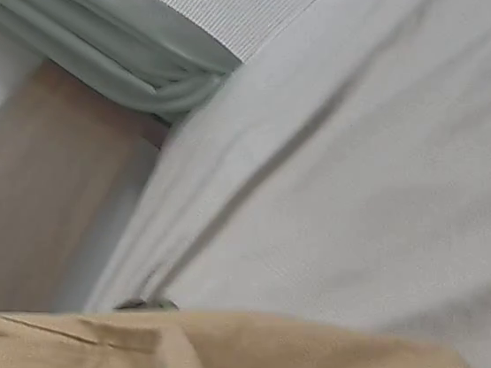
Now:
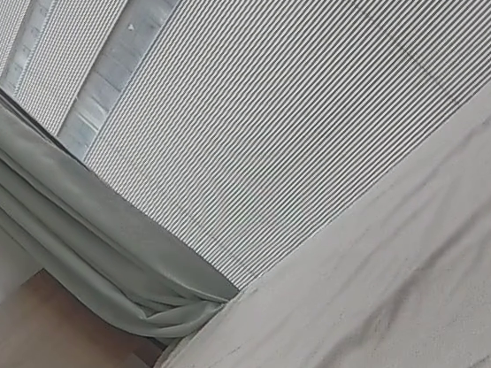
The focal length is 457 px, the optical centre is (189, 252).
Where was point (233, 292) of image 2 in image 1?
[236, 63]
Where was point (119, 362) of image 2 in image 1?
[131, 142]
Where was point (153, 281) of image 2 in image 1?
[158, 56]
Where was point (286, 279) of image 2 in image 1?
[297, 34]
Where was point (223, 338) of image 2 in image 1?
[239, 94]
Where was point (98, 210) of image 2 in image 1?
out of view
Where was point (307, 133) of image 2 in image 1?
out of view
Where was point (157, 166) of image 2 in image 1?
out of view
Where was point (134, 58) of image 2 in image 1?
out of view
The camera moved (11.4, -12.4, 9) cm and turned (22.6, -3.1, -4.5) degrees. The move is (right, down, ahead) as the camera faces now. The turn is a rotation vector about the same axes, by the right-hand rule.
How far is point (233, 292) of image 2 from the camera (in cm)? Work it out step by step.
Match in image 1: (236, 63)
Lens distortion: too large to triangulate
Depth by eye ≈ 133.9 cm
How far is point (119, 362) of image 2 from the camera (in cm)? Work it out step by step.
Match in image 1: (131, 142)
Lens distortion: small
With the camera's turn undone = (131, 142) rotated by (-22.6, 3.1, 4.5) degrees = (159, 322)
Shift in x = 159 - 119 = 40 px
Pixels from centre = 159 - 189 = -30 px
Depth = (focal length · move right - pixels from centre · move ahead) / shift = (457 · 11.4 - (-30) · 9) / 40 = (5209.8 - (-270)) / 40 = 5479.8 / 40 = 137.0 cm
